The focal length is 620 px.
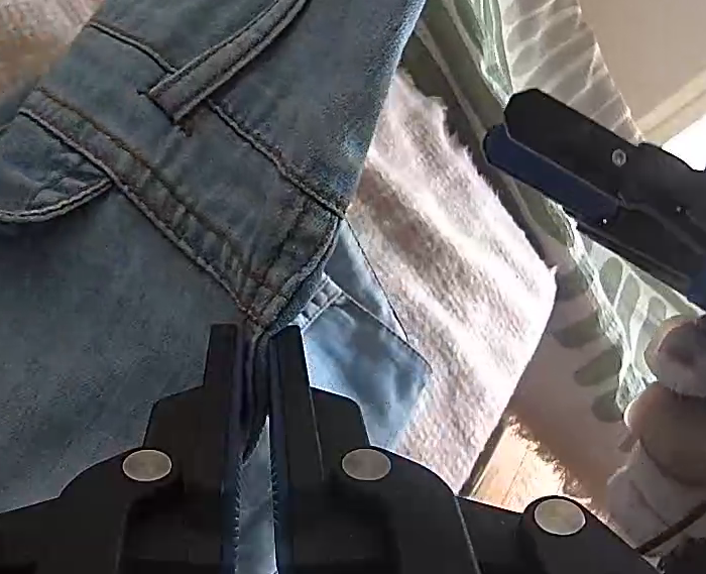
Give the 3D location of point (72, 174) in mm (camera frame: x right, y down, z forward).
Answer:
(-69, -27, 139)

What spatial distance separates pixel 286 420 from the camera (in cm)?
9.2

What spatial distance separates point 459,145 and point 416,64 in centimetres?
8.1

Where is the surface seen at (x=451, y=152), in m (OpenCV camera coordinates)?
(0.073, -0.095, 0.439)

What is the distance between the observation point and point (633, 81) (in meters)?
1.173

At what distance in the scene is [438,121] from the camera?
0.445 m

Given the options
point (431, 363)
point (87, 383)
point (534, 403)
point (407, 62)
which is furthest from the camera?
point (534, 403)

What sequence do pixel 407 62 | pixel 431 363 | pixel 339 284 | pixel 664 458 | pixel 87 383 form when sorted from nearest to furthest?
pixel 87 383 → pixel 664 458 → pixel 339 284 → pixel 431 363 → pixel 407 62

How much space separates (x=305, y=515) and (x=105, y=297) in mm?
83

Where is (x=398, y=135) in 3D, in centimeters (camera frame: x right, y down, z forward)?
(3.1, -9.7, 39.4)

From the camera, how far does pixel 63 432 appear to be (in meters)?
0.127

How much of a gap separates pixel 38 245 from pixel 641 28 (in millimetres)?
1305

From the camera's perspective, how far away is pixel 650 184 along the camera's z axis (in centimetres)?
18.1

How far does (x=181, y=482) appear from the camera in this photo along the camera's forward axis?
75 millimetres

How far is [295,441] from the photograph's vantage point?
0.088 metres

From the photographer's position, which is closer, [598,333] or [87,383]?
[87,383]

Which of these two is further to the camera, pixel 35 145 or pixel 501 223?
pixel 501 223

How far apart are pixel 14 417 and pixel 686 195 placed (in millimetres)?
197

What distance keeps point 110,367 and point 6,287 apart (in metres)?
0.034

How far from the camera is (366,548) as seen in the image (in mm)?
73

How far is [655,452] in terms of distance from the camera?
22.2 cm

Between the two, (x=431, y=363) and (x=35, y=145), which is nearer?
(x=35, y=145)
